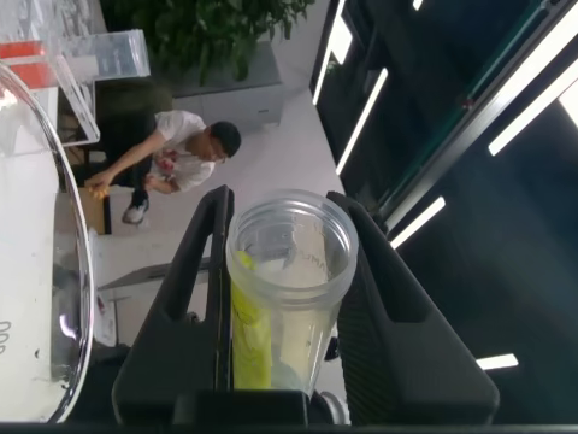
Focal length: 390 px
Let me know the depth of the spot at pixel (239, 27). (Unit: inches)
108.8
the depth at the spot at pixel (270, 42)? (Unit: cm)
364.0
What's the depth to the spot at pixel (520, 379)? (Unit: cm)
421.0
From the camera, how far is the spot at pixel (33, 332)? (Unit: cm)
27.2
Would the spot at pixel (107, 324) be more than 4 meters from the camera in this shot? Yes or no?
No
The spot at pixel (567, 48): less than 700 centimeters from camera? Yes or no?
Yes
